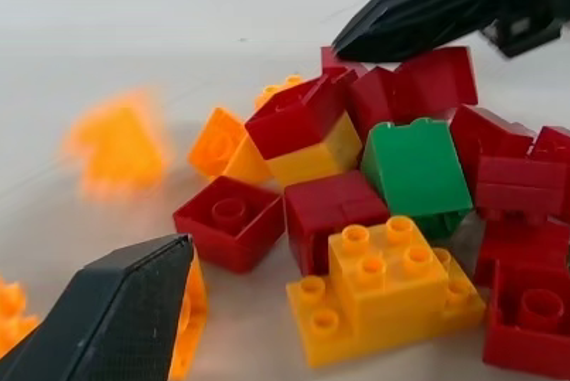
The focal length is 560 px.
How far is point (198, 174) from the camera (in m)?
0.266
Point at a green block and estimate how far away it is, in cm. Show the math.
Location: (409, 163)
Edges: (398, 127), (434, 240)
Span in pixels = sqrt((434 - 398)**2 + (240 - 127)**2) = 119 px
True span ~ 4.5 cm
Distance from the camera = focal length * true span / span in pixels = 560 * 4.5 / 119 = 21.2 cm
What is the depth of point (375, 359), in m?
0.183
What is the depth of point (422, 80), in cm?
24.2
